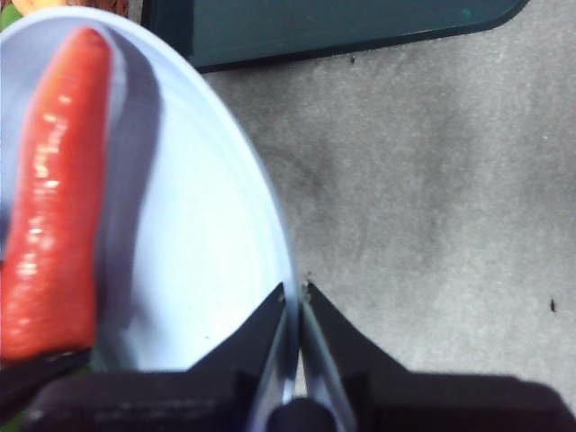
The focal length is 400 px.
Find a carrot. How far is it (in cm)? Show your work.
Position in the image: (47, 292)
Edge pixels: (45, 351), (64, 41)
Size in pixels = sqrt((64 - 45)^2 + (351 - 41)^2) = 311 px
Actual size: about 12.8 cm
Depth = focal length * actual size / size in pixels = 400 * 12.8 / 311 = 16.5 cm
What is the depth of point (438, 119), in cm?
22.3
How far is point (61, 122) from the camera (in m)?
0.157
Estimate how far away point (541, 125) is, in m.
0.200
